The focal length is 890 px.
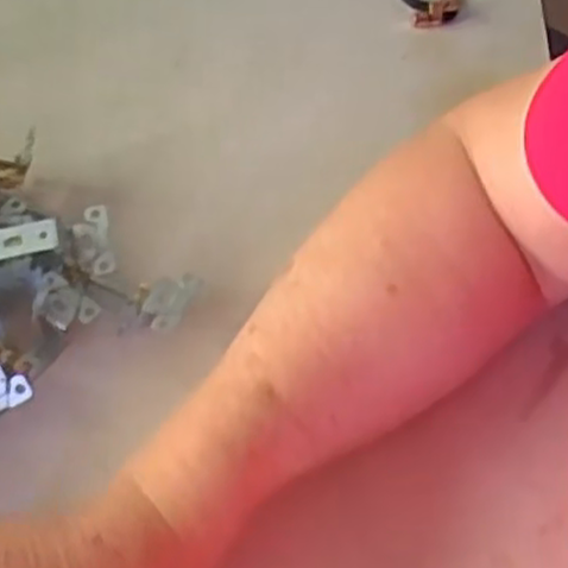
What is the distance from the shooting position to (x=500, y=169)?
36.6cm

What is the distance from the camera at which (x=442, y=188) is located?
375 millimetres

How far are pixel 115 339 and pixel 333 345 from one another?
117 millimetres

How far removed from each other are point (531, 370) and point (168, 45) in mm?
275

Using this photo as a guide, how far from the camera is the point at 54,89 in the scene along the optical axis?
1.603ft

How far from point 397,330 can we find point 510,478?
9.1cm

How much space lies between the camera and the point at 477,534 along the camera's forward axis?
0.38m

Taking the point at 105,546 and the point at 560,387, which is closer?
the point at 105,546

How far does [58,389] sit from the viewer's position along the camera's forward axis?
1.322ft

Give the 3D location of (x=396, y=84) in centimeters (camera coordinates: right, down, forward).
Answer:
(6.6, -11.7, 51.7)

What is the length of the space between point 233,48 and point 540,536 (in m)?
0.32

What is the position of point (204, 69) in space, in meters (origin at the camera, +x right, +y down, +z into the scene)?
(-0.046, -0.126, 0.514)

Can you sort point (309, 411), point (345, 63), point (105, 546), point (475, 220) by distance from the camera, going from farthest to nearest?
point (345, 63)
point (475, 220)
point (309, 411)
point (105, 546)

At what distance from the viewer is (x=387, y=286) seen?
359mm

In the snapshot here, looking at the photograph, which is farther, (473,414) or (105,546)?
(473,414)

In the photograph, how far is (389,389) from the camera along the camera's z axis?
14.35 inches

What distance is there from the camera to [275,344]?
1.142 feet

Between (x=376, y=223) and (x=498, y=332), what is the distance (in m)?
0.08

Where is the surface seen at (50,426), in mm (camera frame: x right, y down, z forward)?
(-103, 62, 392)

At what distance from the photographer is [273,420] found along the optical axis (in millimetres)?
332

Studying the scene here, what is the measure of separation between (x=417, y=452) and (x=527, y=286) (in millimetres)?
90

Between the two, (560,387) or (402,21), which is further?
(402,21)

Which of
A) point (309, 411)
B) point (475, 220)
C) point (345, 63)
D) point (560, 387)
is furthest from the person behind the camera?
point (345, 63)
